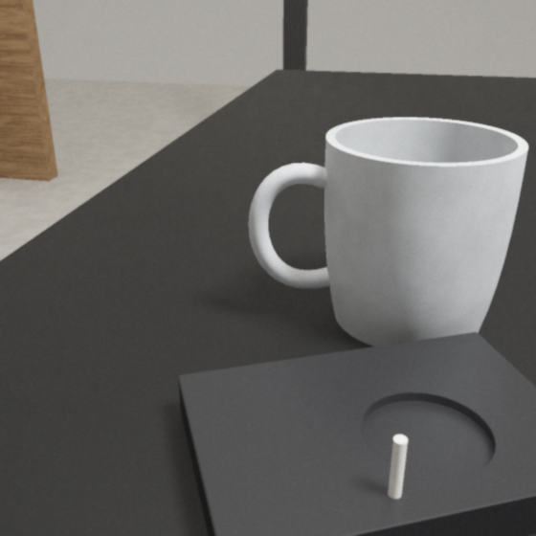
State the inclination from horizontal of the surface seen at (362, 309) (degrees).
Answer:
81 degrees
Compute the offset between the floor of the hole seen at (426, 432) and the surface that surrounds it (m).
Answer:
0.004m
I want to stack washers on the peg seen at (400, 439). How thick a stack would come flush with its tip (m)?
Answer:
0.023m
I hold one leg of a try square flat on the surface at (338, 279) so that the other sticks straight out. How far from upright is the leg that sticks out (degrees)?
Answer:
83 degrees
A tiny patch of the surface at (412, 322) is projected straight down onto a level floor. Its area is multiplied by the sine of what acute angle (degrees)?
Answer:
9 degrees
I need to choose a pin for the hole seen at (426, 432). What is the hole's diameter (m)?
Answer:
0.049m
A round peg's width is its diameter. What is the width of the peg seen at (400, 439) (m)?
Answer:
0.004m
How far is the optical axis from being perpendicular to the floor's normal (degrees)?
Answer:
25 degrees
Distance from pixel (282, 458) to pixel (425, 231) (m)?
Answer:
0.120m
